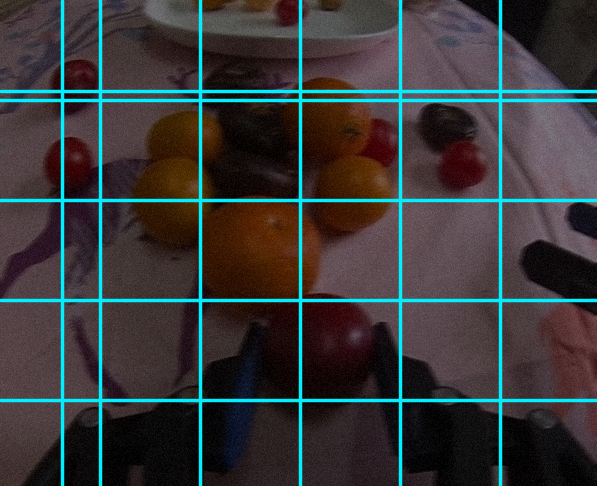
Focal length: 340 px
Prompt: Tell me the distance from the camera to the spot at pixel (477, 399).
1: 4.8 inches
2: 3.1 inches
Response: 1

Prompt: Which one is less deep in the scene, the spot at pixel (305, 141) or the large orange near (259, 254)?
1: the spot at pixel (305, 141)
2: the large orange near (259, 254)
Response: 2

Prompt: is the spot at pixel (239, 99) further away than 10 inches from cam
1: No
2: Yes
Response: 1

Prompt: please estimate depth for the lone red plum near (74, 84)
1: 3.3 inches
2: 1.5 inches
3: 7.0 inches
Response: 3

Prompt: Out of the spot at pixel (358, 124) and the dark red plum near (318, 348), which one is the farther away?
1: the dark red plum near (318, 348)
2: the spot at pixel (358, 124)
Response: 2

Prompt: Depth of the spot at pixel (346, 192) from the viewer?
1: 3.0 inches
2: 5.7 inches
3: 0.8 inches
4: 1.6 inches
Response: 2

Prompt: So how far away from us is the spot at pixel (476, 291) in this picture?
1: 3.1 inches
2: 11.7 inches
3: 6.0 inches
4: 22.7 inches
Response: 3

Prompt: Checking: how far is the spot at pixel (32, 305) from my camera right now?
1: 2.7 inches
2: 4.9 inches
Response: 2

